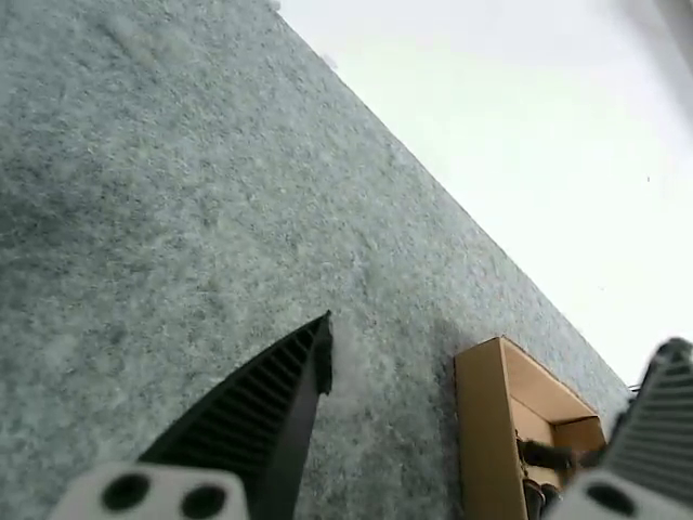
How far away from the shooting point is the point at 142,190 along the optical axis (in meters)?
0.22

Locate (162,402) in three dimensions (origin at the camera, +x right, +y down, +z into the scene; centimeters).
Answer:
(-6.8, 5.2, 18.2)

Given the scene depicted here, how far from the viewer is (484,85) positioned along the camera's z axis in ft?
1.34

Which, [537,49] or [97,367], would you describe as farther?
[537,49]

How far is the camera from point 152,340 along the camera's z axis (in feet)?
0.62

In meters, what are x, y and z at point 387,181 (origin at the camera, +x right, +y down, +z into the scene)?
(0.034, -0.066, 0.401)

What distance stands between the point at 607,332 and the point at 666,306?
71 millimetres

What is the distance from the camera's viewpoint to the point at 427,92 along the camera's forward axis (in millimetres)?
421

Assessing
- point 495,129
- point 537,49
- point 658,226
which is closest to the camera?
point 537,49

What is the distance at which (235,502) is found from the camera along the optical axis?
2.80 inches

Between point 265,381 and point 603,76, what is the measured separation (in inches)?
15.64

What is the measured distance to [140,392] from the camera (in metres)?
0.18

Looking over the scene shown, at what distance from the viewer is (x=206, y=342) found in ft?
0.68

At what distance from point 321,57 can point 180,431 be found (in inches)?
14.92

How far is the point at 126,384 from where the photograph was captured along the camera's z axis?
0.576 ft

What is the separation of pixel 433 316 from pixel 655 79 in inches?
10.12

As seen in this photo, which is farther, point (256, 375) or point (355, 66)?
point (355, 66)

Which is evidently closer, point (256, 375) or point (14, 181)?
point (256, 375)

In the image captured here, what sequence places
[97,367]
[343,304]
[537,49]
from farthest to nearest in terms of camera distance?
[537,49] → [343,304] → [97,367]

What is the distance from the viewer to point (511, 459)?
0.916ft

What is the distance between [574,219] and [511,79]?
0.17 metres

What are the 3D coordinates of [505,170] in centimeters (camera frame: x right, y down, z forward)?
(15.0, -8.6, 46.2)

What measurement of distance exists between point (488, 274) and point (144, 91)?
34.5cm
